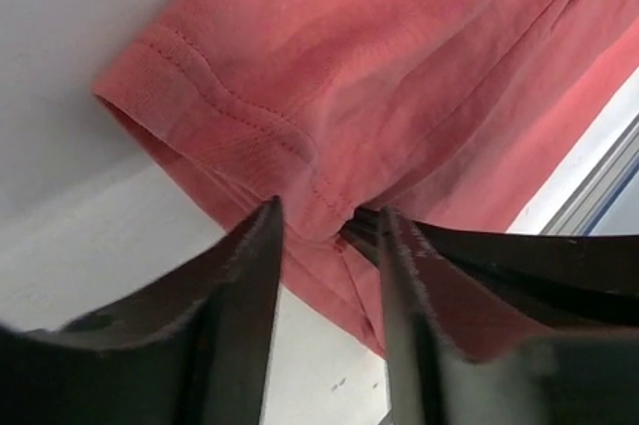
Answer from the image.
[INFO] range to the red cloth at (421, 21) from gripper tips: 7.7cm.
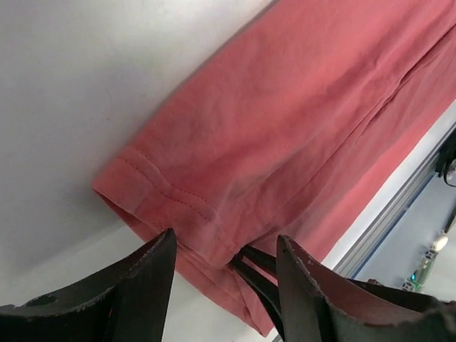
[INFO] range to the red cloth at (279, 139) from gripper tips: 7.2cm.
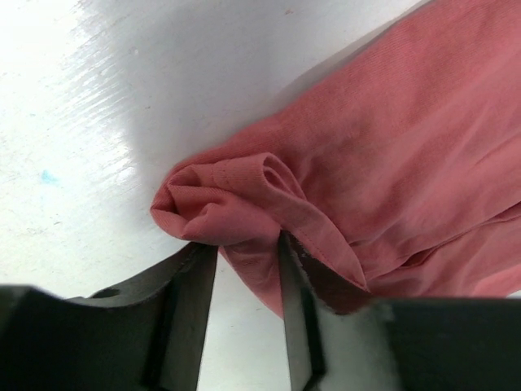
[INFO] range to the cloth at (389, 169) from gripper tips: 7.1cm.
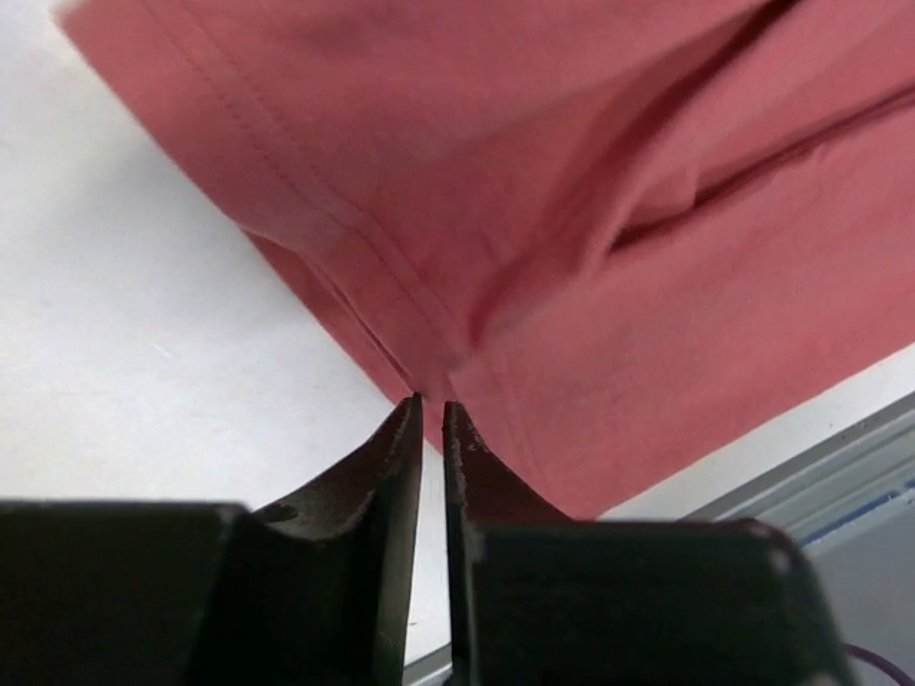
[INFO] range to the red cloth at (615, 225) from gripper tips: 7.1cm.
